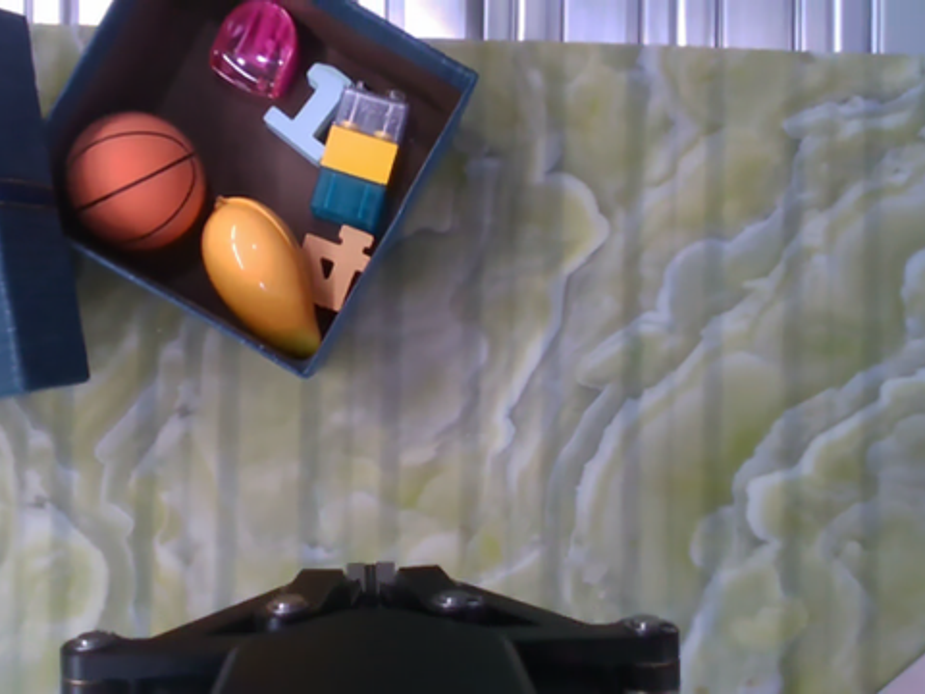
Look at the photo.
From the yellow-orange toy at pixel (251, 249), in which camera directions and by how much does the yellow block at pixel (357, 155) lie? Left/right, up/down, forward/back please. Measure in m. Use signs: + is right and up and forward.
(0.048, 0.044, 0.007)
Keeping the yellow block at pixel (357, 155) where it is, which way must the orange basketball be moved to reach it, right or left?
right
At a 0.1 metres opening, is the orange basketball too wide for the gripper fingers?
no
